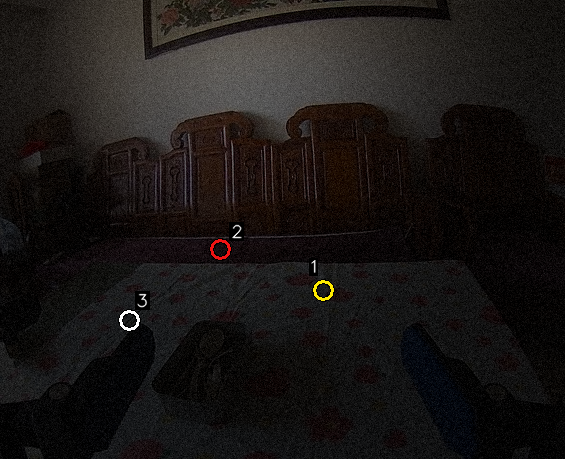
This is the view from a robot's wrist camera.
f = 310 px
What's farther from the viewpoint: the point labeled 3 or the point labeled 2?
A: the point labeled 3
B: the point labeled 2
B

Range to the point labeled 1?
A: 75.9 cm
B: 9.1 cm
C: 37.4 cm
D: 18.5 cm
A

